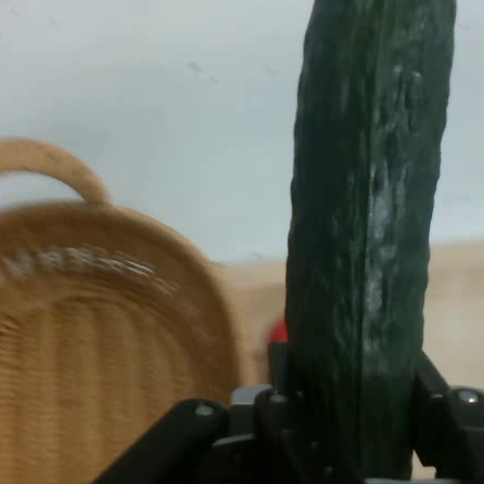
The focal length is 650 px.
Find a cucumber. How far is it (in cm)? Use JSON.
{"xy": [374, 81], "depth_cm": 13.2}
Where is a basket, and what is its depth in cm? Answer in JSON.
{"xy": [54, 324], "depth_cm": 47.9}
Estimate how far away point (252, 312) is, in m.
0.479
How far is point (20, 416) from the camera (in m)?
0.456
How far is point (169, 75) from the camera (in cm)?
57.3
